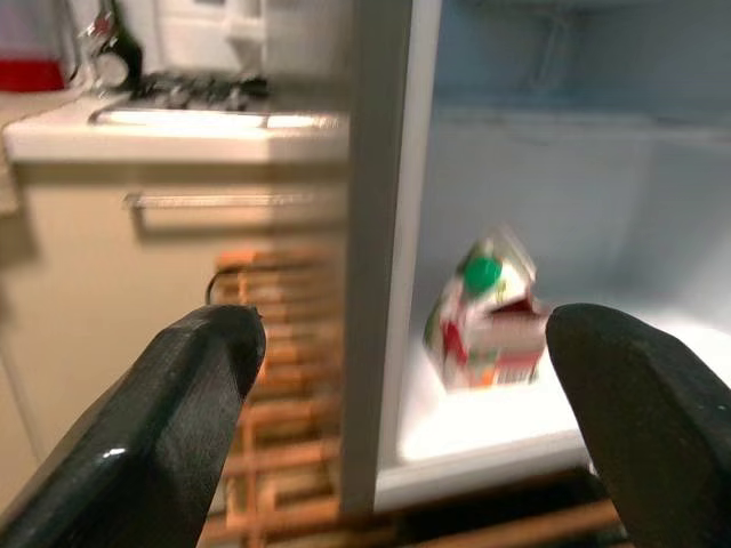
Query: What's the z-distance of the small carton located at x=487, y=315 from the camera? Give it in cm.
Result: 31.3 cm.
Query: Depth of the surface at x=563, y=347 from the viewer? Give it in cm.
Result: 9.6 cm.
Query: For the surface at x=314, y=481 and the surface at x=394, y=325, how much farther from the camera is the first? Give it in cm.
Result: 7.2 cm.
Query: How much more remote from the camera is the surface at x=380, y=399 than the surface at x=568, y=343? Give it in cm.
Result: 17.3 cm.
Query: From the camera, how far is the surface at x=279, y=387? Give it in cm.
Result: 40.4 cm.
